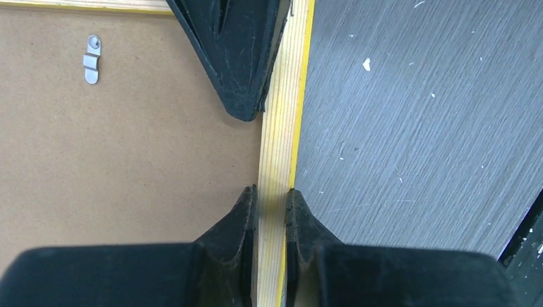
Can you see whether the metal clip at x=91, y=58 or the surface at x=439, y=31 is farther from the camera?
My answer is the surface at x=439, y=31.
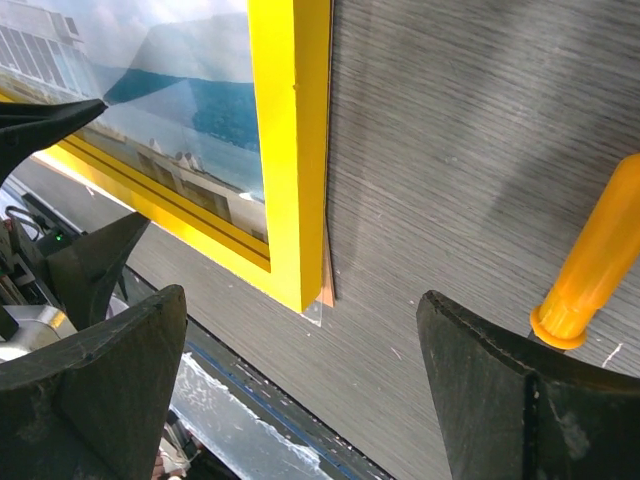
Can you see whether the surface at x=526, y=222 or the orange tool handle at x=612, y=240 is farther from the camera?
My answer is the surface at x=526, y=222.
